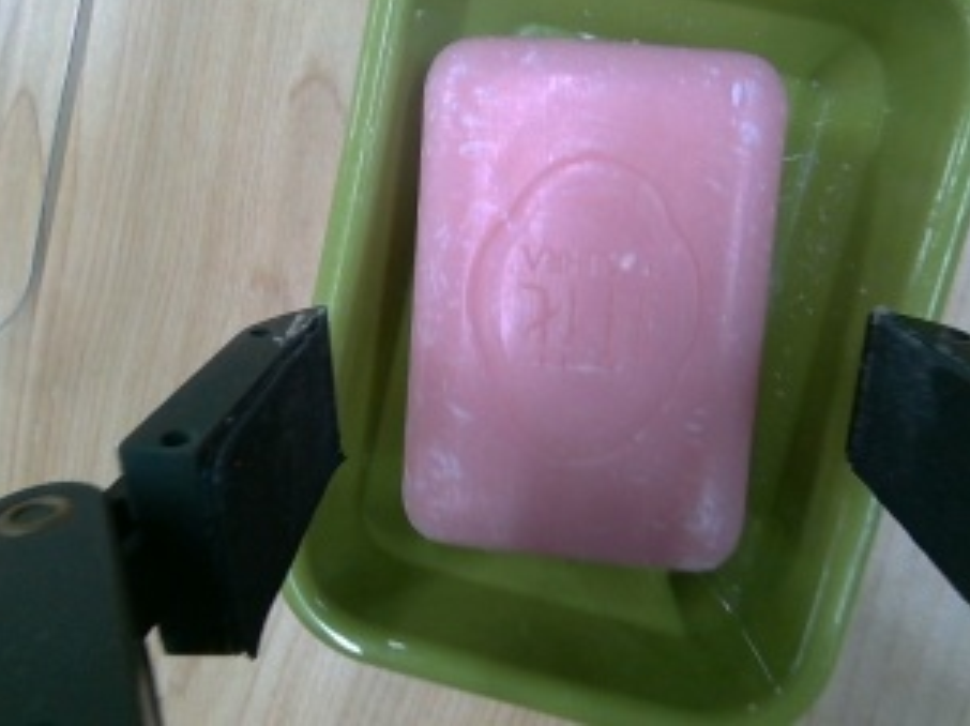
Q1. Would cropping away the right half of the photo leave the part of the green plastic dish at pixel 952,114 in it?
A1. No

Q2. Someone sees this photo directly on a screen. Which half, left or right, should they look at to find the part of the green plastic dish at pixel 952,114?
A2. Right

